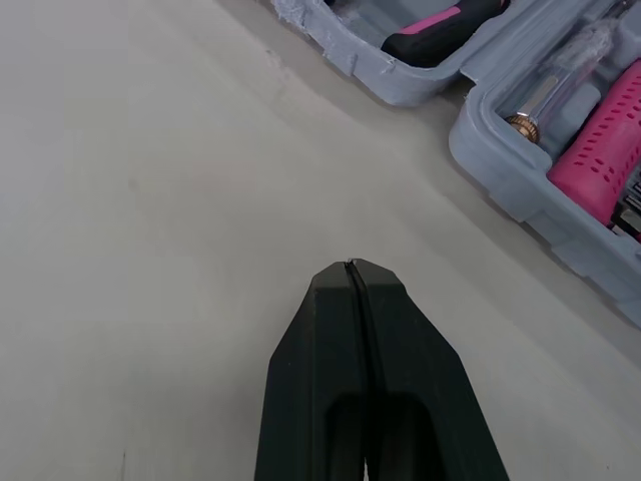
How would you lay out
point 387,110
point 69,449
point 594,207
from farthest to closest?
point 387,110 > point 594,207 > point 69,449

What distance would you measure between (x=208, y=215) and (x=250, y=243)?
15 mm

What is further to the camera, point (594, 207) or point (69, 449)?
point (594, 207)

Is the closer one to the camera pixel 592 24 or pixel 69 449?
pixel 69 449

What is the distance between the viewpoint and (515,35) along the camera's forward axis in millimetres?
139

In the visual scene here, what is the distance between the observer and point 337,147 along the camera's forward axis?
0.13 metres

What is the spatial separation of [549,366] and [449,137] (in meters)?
0.08

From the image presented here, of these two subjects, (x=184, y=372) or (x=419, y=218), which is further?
(x=419, y=218)

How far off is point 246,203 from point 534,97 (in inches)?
4.20

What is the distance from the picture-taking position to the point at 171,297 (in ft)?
0.35

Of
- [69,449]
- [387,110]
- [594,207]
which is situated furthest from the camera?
[387,110]

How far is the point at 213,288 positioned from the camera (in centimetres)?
10.9

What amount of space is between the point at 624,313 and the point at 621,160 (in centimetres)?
4.8

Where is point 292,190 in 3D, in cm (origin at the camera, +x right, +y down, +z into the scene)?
(-0.8, -1.6, 12.5)

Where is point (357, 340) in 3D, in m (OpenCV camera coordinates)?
(0.006, 0.016, 0.065)

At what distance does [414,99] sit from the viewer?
0.14 metres

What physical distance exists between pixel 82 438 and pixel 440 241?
4.38 inches

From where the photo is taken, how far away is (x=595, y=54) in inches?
5.86

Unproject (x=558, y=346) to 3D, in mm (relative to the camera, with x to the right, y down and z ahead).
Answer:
(74, 32, 119)

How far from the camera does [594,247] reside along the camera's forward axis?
11.4 cm

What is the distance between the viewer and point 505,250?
12.7 centimetres

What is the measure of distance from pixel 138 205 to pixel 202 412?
61mm

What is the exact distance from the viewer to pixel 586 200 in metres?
0.12
